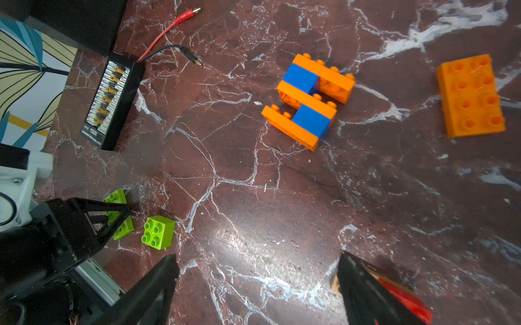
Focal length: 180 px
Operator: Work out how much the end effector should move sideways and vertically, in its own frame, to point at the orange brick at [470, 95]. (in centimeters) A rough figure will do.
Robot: right: 18 cm and up: 6 cm
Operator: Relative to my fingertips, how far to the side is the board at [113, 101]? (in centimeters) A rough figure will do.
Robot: left: 23 cm
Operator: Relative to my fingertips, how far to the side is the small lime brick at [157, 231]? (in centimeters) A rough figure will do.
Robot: left: 13 cm
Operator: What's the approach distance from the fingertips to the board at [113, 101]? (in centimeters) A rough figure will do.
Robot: 24 cm
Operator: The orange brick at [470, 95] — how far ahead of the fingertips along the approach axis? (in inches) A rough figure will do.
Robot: 4 in
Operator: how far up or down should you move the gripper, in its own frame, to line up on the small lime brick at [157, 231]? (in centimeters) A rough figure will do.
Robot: down: 9 cm
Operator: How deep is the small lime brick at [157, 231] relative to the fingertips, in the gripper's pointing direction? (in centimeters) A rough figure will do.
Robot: 11 cm
